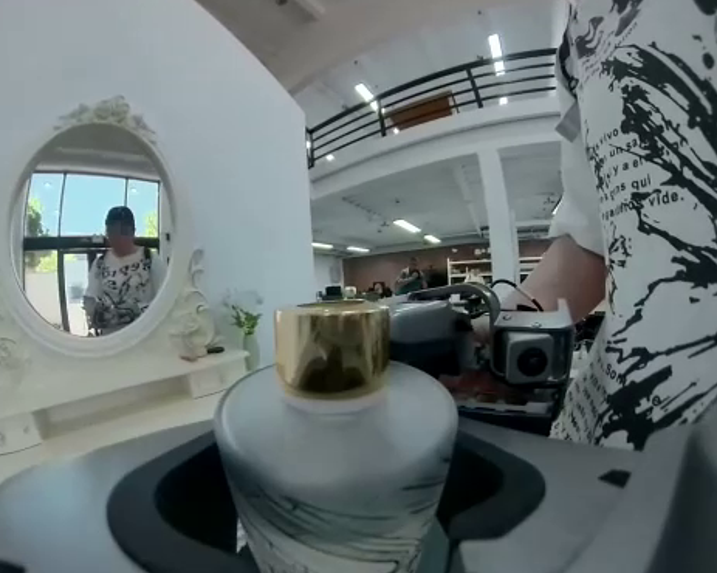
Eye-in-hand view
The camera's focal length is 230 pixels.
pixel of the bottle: (335, 482)
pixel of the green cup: Green cup not visible
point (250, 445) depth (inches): 2.5
